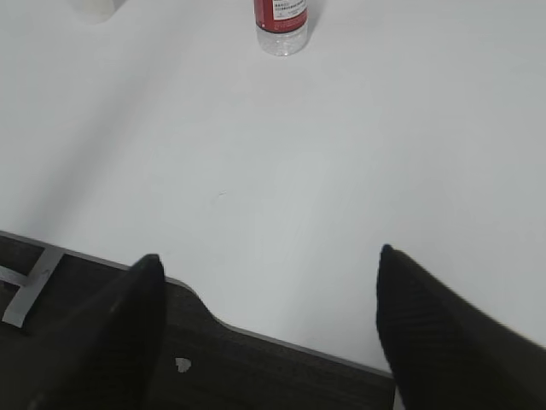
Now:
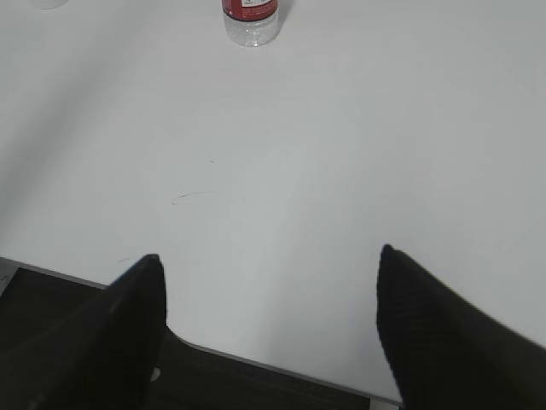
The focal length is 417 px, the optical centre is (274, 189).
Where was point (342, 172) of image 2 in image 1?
[367, 174]
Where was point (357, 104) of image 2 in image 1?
[381, 110]
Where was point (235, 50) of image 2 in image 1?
[266, 60]
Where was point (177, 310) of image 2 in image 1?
[214, 298]
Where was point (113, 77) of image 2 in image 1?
[155, 86]
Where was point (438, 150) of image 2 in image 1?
[460, 154]
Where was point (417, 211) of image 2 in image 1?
[438, 211]
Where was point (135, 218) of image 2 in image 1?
[176, 214]
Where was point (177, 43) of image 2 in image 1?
[213, 53]
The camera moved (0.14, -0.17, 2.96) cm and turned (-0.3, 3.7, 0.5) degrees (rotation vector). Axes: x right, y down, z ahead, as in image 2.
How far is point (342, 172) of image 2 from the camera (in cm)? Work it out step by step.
In image 1: (367, 174)
Lens distortion: small
Without the rotation = (367, 174) rotated by (0.3, -3.7, -0.5) degrees = (339, 171)
Parallax in x = 339 − 342 = -3 px, too small to triangulate
Depth ≈ 38.1 cm
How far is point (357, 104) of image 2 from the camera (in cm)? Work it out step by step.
In image 1: (381, 110)
Lens distortion: small
Without the rotation = (381, 110) rotated by (0.3, -3.7, -0.5) degrees = (352, 108)
Parallax in x = 352 − 357 = -5 px, too small to triangulate
Depth ≈ 42.6 cm
